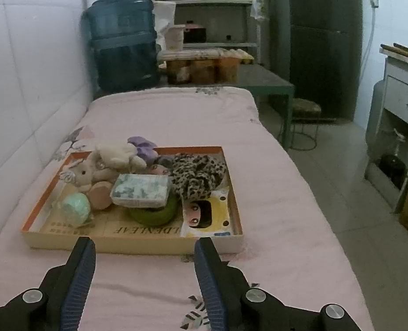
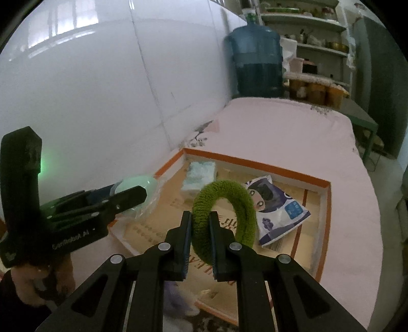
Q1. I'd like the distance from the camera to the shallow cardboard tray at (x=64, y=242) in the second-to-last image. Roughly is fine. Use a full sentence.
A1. From the lens, the shallow cardboard tray at (x=64, y=242) in the second-to-last image is about 0.31 m away.

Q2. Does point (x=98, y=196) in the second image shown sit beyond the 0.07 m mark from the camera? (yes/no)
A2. yes

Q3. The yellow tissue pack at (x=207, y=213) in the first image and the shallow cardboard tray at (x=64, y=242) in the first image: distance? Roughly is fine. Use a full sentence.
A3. The yellow tissue pack at (x=207, y=213) in the first image and the shallow cardboard tray at (x=64, y=242) in the first image sit about 0.20 m from each other.

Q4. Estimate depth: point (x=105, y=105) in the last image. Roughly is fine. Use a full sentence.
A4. From where the picture was taken, point (x=105, y=105) in the last image is about 0.25 m away.

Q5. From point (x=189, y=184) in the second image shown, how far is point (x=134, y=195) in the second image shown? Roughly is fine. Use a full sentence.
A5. A string stretched from point (x=189, y=184) in the second image shown to point (x=134, y=195) in the second image shown would measure 0.11 m.

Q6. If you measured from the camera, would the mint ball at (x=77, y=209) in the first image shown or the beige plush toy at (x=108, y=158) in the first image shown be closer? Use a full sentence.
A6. Between the mint ball at (x=77, y=209) in the first image shown and the beige plush toy at (x=108, y=158) in the first image shown, the one closer to the camera is the mint ball.

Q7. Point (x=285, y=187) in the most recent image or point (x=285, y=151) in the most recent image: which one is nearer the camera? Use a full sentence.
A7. Weighing point (x=285, y=187) in the most recent image against point (x=285, y=151) in the most recent image for camera distance, the nearer is point (x=285, y=187) in the most recent image.

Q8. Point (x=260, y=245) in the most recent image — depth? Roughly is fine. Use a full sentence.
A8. The z-distance from the camera to point (x=260, y=245) in the most recent image is 0.18 m.

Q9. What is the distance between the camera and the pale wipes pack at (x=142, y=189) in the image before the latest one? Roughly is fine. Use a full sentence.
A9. The camera sees the pale wipes pack at (x=142, y=189) in the image before the latest one at a depth of 0.37 m.

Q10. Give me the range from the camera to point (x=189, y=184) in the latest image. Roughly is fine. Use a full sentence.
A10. The distance between the lens and point (x=189, y=184) in the latest image is 0.25 m.

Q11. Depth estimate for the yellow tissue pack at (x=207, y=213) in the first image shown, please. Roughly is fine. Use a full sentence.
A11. In camera coordinates, the yellow tissue pack at (x=207, y=213) in the first image shown has a depth of 0.38 m.

